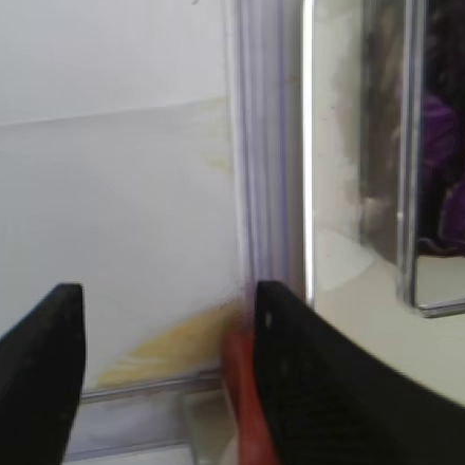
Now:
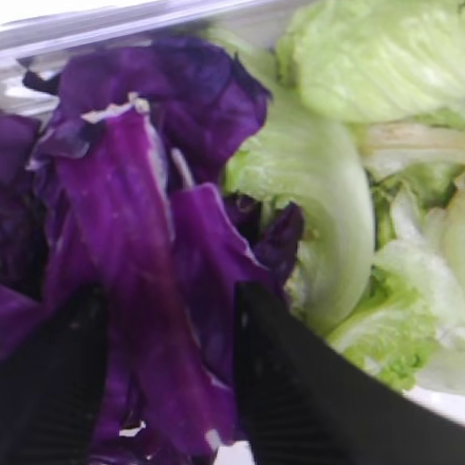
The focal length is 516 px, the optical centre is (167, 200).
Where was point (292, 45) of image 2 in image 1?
out of view
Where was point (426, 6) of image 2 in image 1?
out of view
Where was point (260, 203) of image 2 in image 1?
out of view
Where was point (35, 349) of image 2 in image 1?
on the gripper
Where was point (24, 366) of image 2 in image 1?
on the gripper
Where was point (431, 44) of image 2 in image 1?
out of view
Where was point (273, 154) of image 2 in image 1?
out of view
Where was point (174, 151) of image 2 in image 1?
out of view
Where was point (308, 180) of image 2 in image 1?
out of view
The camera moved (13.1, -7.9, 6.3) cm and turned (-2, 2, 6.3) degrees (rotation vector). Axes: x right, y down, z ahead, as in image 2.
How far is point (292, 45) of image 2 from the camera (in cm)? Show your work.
Match in image 1: out of view, so can't triangulate
Depth by eye ≈ 11.3 cm
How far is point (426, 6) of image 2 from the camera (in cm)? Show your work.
Match in image 1: out of view, so can't triangulate
Depth by eye ≈ 11.9 cm
